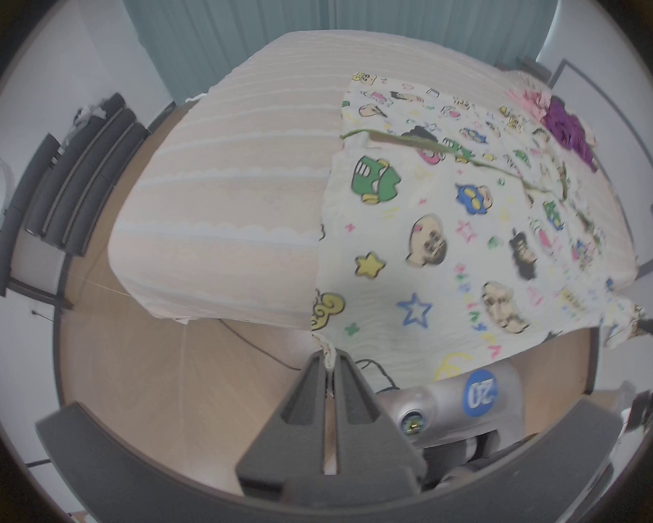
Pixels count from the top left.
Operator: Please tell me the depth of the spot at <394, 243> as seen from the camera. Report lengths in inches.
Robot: It's roughly 5.6 in from the lens.
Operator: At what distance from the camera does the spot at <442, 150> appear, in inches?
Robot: Around 7.0 in.
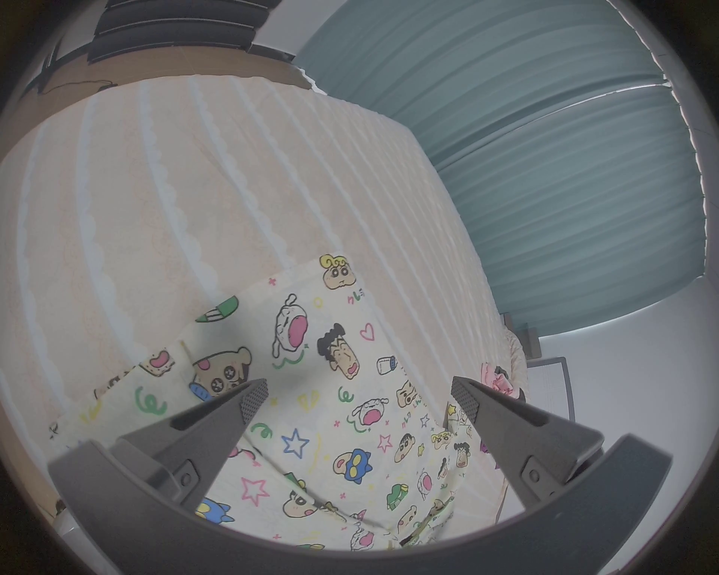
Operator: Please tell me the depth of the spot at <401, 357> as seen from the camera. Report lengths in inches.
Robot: It's roughly 11.1 in from the lens.
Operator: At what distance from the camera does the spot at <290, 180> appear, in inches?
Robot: Around 8.8 in.
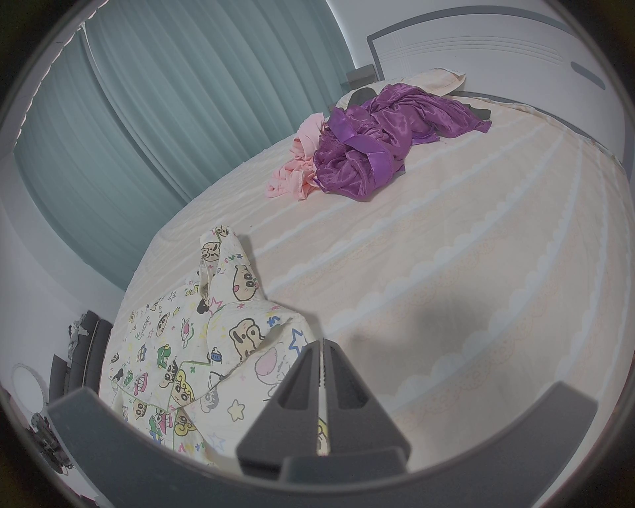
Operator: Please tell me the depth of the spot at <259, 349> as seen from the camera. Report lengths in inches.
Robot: It's roughly 6.0 in from the lens.
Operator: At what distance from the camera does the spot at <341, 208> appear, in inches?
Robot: Around 9.6 in.
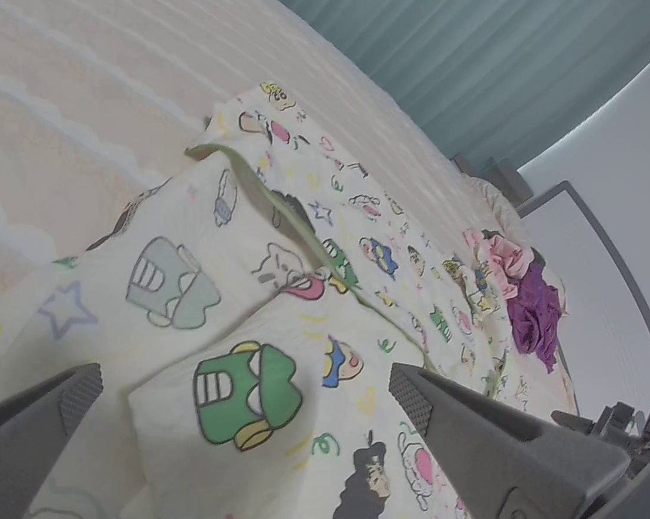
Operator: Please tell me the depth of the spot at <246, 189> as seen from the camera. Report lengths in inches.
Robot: It's roughly 7.8 in from the lens.
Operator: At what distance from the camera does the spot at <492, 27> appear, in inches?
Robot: Around 46.3 in.
